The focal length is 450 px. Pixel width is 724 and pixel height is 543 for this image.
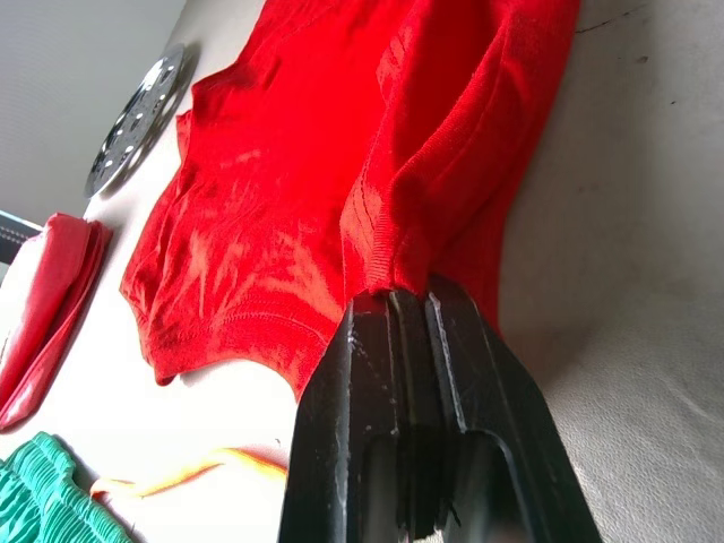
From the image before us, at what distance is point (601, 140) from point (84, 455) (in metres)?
0.343

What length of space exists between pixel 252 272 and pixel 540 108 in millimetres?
133

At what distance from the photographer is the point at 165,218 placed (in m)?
0.322

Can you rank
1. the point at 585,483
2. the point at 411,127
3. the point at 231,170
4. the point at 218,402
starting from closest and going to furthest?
the point at 585,483, the point at 411,127, the point at 218,402, the point at 231,170

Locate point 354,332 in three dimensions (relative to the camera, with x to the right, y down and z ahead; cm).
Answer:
(-0.1, 1.0, 7.0)

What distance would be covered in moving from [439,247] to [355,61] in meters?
0.157

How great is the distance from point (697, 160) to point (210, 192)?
0.845ft

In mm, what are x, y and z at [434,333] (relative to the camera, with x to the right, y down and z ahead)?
(11, 10, 71)

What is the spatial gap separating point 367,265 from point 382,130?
0.045 m

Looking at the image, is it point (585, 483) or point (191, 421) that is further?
point (191, 421)

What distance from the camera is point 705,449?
0.273ft

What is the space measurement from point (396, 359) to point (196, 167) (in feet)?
0.986

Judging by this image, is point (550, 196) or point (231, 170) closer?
point (550, 196)

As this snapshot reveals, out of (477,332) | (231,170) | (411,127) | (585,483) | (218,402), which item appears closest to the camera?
(477,332)

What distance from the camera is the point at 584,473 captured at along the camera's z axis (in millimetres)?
95

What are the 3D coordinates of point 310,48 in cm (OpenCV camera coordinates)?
(-3.4, -13.9, 27.9)

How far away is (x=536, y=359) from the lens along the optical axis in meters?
0.110

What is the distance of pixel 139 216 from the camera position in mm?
413

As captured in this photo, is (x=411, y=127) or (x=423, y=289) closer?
(x=423, y=289)

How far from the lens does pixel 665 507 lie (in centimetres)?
8.4

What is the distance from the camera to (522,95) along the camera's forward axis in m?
0.112

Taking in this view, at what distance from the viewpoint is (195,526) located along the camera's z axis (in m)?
0.180

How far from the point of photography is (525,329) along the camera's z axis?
0.377 ft
